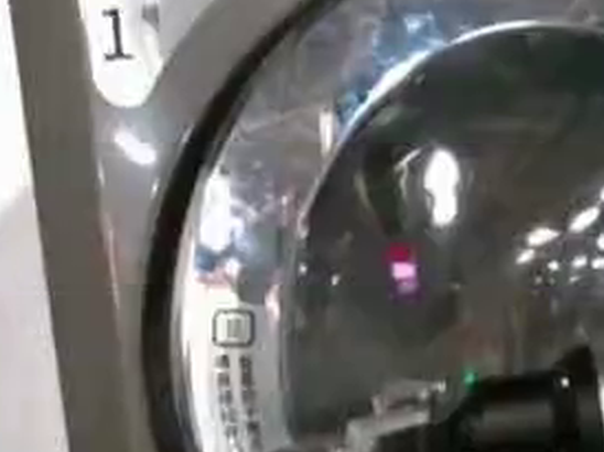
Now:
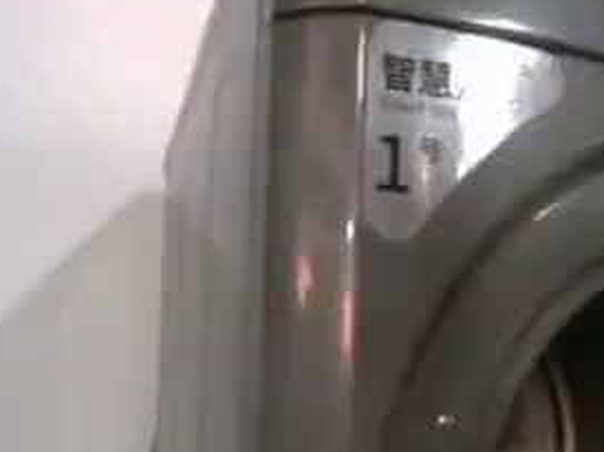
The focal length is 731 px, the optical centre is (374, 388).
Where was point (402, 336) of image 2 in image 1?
[154, 188]
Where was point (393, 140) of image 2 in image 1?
[113, 12]
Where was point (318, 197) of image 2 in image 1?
[59, 76]
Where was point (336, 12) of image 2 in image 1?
out of view
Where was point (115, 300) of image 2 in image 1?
hidden
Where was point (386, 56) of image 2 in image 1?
out of view
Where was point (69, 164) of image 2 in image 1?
out of view
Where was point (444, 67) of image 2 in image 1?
out of view
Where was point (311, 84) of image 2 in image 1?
out of view
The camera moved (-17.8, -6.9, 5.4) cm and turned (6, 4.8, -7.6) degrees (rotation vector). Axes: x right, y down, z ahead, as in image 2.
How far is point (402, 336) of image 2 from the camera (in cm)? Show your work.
Match in image 1: (154, 188)
Lens distortion: small
Corrected for the turn = (154, 188) rotated by (-6, -4.8, 7.6) degrees = (116, 233)
Shift in x = 116 - 402 = -286 px
Pixels from centre = 116 - 374 = -258 px
Depth = (focal length × move right - pixels from centre × move ahead) / shift = (731 × (-17.8) - (-258) × 5.4) / (-286) = (-13011.8 - (-1393.2)) / (-286) = -11618.6 / (-286) = 40.6 cm
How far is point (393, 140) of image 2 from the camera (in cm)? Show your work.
Match in image 1: (113, 12)
Lens distortion: small
Corrected for the turn = (113, 12) rotated by (-6, -4.8, 7.6) degrees = (104, 60)
Shift in x = 104 - 393 = -289 px
Pixels from centre = 104 - 374 = -270 px
Depth = (focal length × move right - pixels from centre × move ahead) / shift = (731 × (-17.8) - (-270) × 5.4) / (-289) = (-13011.8 - (-1458)) / (-289) = -11553.8 / (-289) = 40.0 cm
